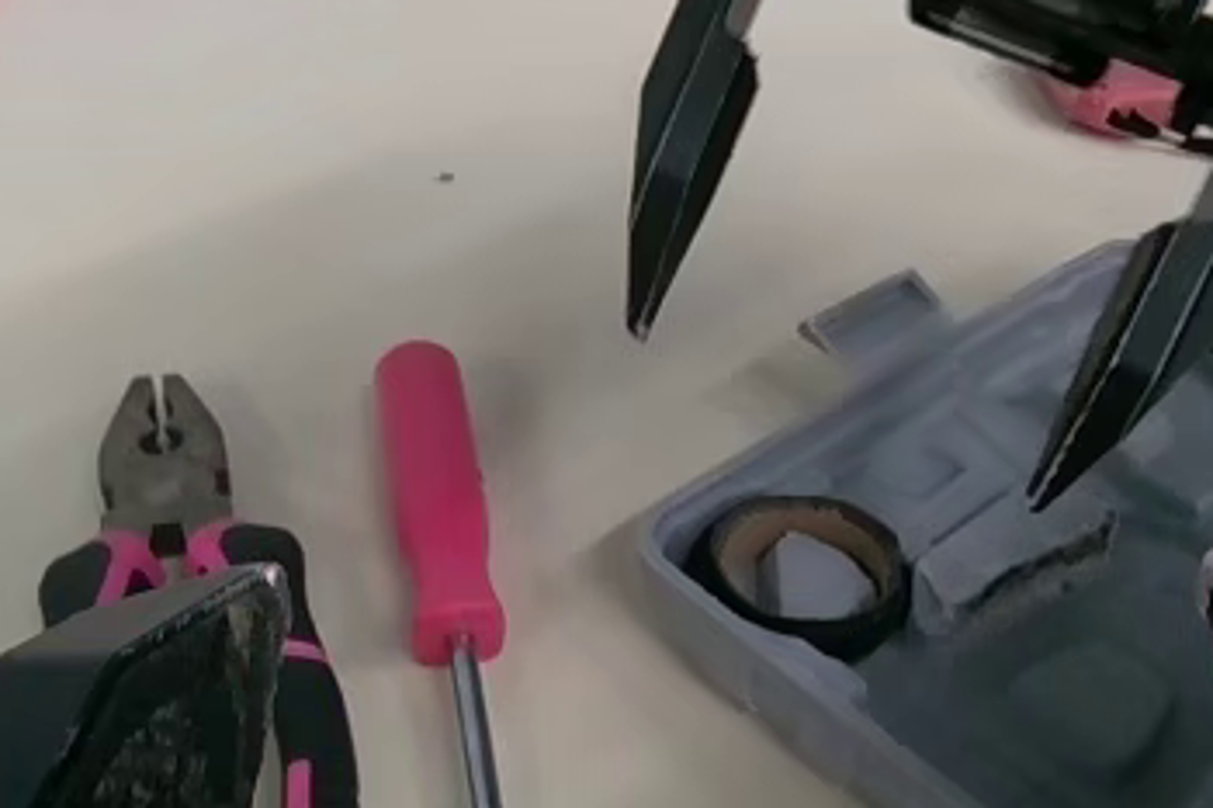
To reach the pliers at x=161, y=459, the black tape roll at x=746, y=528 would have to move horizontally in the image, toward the left.
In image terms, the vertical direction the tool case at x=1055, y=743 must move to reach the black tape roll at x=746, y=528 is up.
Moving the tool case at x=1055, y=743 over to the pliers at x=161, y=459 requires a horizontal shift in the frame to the left.
